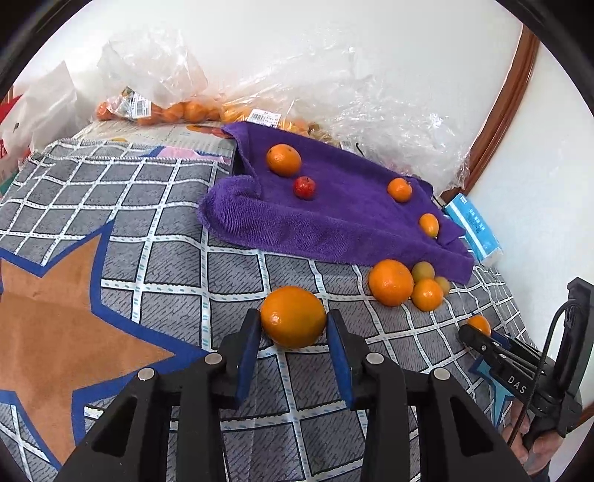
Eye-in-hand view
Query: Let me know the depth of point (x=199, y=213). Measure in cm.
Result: 15 centimetres
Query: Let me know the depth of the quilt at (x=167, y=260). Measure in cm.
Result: 13 centimetres
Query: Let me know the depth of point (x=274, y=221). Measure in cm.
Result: 16 centimetres
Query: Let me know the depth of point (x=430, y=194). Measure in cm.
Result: 40 centimetres
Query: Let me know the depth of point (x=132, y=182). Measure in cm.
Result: 17 centimetres
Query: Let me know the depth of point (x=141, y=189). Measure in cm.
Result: 17 centimetres
